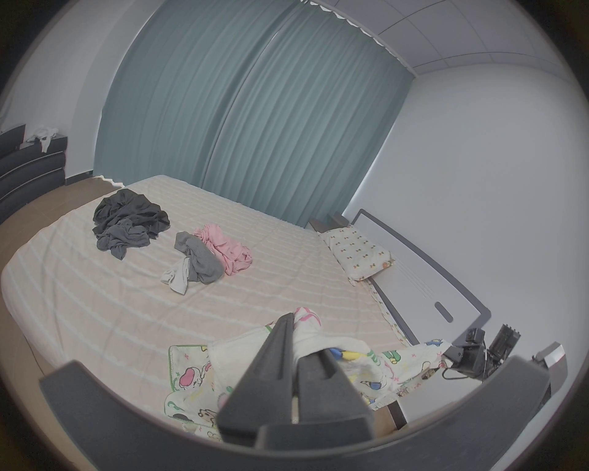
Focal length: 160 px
**Question:** What is the distance between the camera and the spot at (x=323, y=165)?
(A) 0.4m
(B) 1.7m
(C) 3.3m
(D) 0.9m
**Answer:** B

**Question:** What depth does the camera see the spot at (x=354, y=165) at?
(A) 1.7m
(B) 1.0m
**Answer:** A

**Question:** How far does the spot at (x=251, y=204) sit from the spot at (x=354, y=160)?
(A) 0.8m
(B) 1.3m
**Answer:** B

**Question:** Can you tell how far the spot at (x=415, y=115) is from the camera?
(A) 2.1m
(B) 0.7m
(C) 1.2m
**Answer:** C

**Question:** Need the farther of the spot at (x=270, y=223) and the spot at (x=251, y=204) from the camera.
(A) the spot at (x=270, y=223)
(B) the spot at (x=251, y=204)
**Answer:** B

